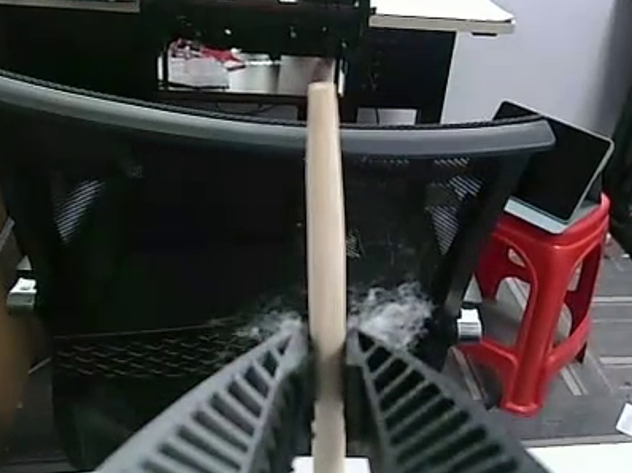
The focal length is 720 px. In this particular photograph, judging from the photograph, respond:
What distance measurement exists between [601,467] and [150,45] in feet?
3.328

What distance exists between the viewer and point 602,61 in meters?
2.257

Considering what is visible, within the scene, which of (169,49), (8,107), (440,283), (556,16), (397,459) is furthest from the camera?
(556,16)

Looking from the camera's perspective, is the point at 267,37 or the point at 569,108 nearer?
the point at 267,37

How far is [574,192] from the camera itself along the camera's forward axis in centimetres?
139.7

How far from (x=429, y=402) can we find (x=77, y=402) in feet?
2.641

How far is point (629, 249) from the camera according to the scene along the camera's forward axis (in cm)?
216.0

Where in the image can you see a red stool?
(550, 281)

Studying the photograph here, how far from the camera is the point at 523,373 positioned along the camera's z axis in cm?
151.6

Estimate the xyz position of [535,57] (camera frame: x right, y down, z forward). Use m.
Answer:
(0.702, -0.570, 2.233)

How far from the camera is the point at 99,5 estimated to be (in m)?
1.400

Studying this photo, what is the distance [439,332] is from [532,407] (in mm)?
836

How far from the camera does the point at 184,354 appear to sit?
766mm

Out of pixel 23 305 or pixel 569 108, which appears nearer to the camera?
pixel 23 305

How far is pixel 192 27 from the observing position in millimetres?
1321

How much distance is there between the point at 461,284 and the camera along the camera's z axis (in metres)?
0.757

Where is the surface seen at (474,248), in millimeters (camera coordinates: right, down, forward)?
(158, 12, 707)

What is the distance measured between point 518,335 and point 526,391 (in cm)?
11.9

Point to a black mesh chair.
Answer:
(232,218)
